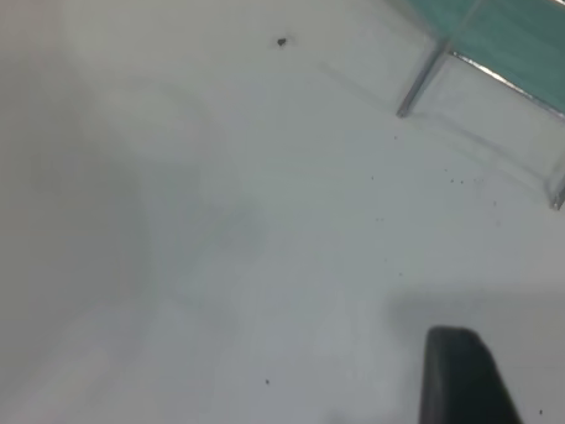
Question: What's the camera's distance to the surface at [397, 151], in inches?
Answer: 14.9

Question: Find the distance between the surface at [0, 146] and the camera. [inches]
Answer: 16.0

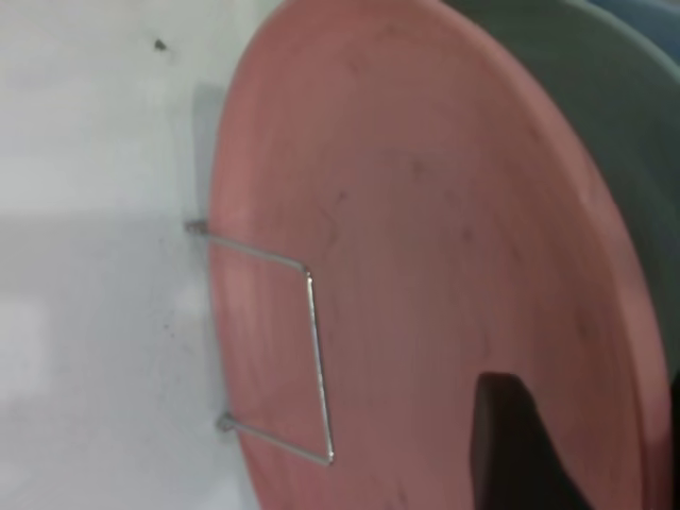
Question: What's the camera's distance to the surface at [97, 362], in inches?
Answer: 10.3

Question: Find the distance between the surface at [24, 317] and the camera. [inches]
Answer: 9.8

